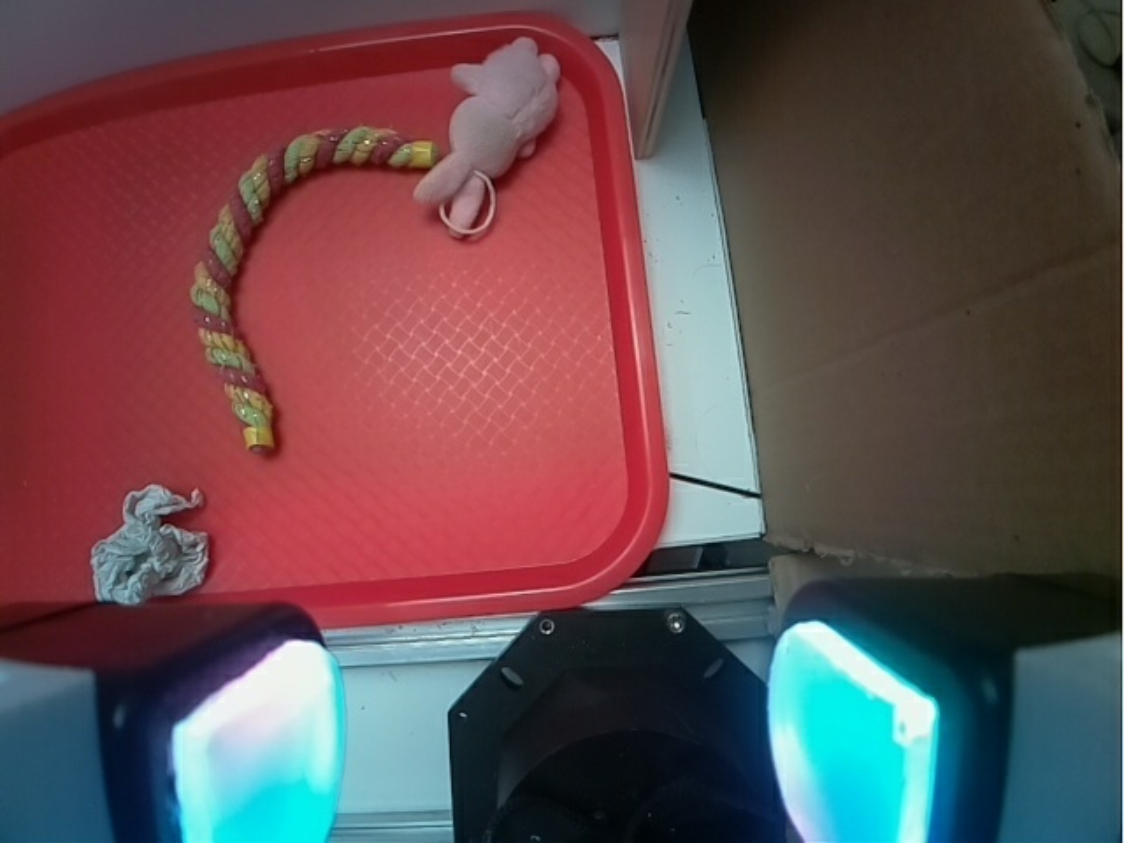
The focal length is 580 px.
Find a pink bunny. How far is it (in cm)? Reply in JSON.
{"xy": [489, 115], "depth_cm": 28.4}
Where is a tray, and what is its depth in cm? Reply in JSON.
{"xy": [529, 476], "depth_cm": 29.5}
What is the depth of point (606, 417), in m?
0.30
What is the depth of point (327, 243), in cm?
30.8
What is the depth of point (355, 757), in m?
0.29
